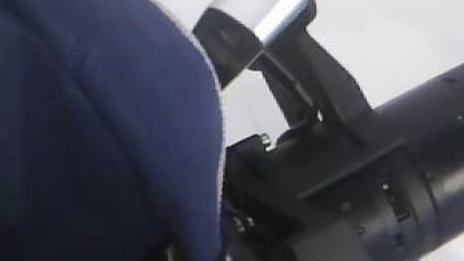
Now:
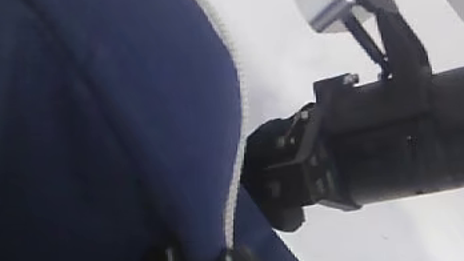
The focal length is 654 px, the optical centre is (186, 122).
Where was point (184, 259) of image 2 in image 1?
on the gripper
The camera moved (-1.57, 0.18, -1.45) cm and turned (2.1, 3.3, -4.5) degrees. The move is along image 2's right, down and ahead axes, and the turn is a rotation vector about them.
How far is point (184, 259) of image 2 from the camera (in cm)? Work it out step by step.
Same point in image 1: it moves with the camera, so can't triangulate
Depth by eye ~ 10.9 cm
